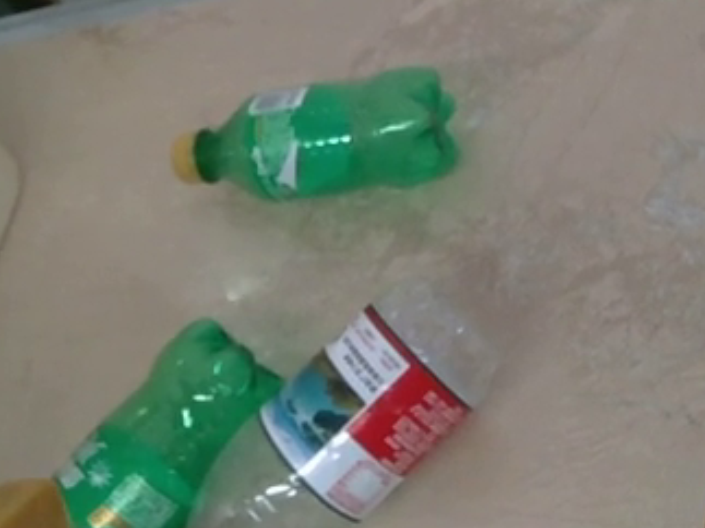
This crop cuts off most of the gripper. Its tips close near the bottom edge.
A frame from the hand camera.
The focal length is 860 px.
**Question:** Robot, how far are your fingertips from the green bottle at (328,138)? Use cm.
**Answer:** 35.2cm away.

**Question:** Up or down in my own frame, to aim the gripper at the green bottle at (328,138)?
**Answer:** You'd move down.

